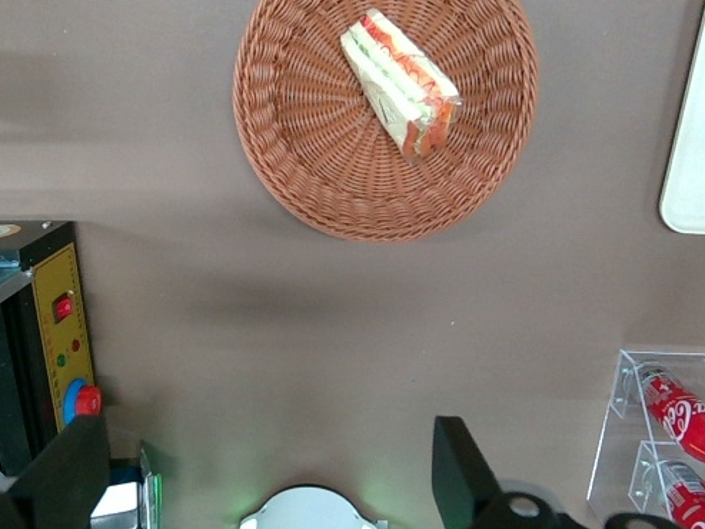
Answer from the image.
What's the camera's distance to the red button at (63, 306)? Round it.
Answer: The photo places the red button at (63, 306) at a depth of 60 cm.
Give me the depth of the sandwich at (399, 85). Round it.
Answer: The sandwich at (399, 85) sits 48 cm from the camera.
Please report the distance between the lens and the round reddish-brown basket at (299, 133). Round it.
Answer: Measured from the camera, the round reddish-brown basket at (299, 133) is 59 cm away.
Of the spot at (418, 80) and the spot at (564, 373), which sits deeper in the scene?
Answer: In terms of distance to the camera, between the spot at (418, 80) and the spot at (564, 373) the larger belongs to the spot at (564, 373).
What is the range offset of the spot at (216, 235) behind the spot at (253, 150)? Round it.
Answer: Compared with the spot at (253, 150), the spot at (216, 235) is farther from the lens by 9 cm.
